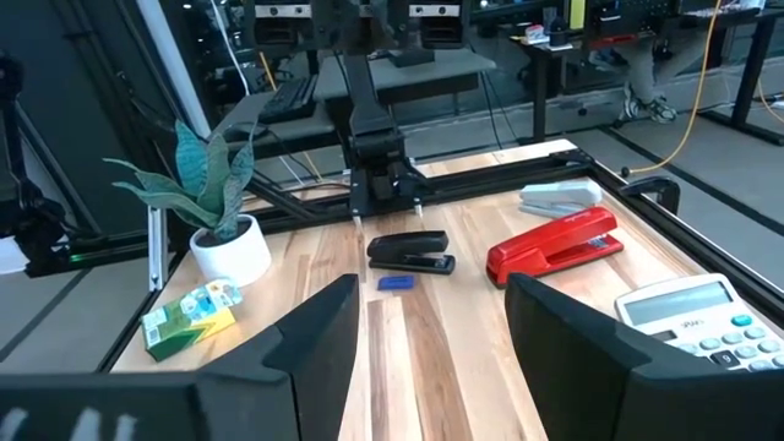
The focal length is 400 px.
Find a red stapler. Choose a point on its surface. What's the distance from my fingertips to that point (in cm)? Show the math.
Where the fingertips would meet: at (438, 288), depth ≈ 10.9 cm
Red stapler: at (570, 240), depth ≈ 48.5 cm
Forward = object depth − fingertip depth = 48.5 − 10.9 = 37.6 cm
Right of the fingertips ≈ 19.8 cm
Down from the fingertips ≈ 0.5 cm
Straight-line distance = √(forward² + right² + down²) = √(37.6² + 19.8² + 0.5²) = 42.5 cm
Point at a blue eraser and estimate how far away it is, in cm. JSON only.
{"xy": [393, 282], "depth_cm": 52.4}
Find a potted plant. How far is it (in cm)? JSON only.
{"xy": [229, 249], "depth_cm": 54.2}
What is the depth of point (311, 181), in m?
0.85
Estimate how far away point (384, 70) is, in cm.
110.3
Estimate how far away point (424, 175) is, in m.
0.79
